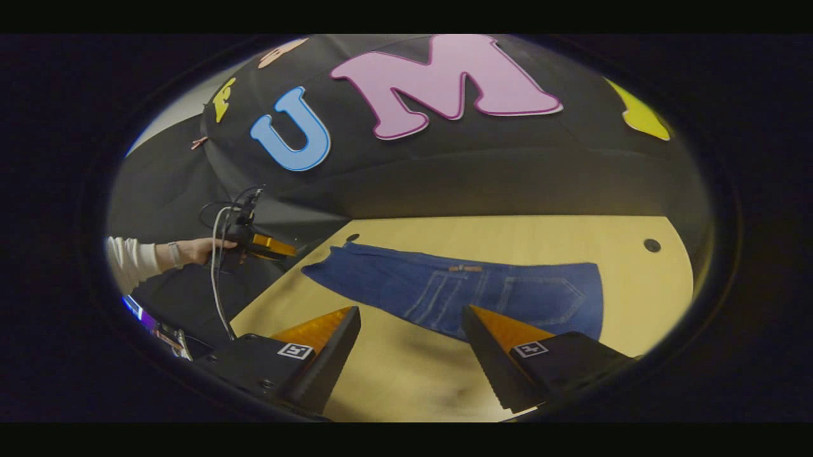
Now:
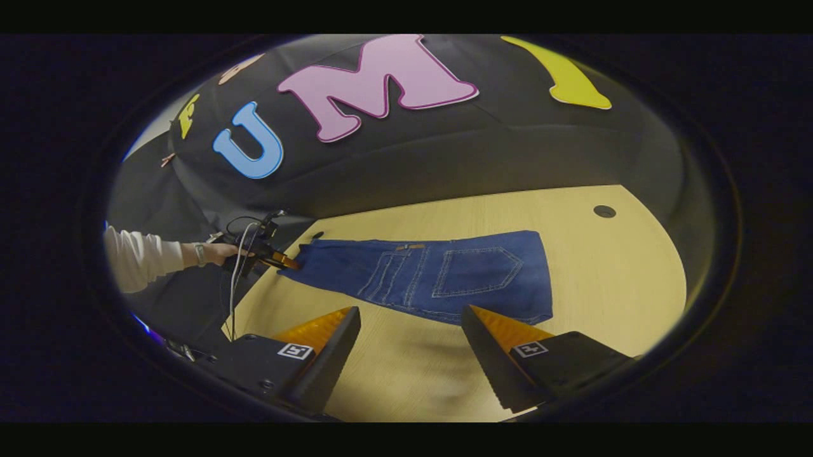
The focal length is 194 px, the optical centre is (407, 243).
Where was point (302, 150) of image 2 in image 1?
[353, 145]
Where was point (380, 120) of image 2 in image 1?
[451, 122]
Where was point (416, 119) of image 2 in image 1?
[491, 126]
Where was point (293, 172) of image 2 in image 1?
[338, 168]
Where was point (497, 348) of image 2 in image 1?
on the gripper
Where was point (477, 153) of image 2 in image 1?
[543, 174]
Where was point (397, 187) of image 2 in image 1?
[453, 198]
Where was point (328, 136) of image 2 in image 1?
[387, 132]
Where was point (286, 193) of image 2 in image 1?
[326, 190]
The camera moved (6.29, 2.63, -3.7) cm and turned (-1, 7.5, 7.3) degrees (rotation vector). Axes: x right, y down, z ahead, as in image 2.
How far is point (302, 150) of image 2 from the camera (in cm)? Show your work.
Same point in image 1: (353, 145)
Lens distortion: too large to triangulate
Depth ~ 38.1 cm
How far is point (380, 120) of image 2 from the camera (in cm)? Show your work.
Same point in image 1: (451, 122)
Lens distortion: too large to triangulate
Depth ~ 31.4 cm
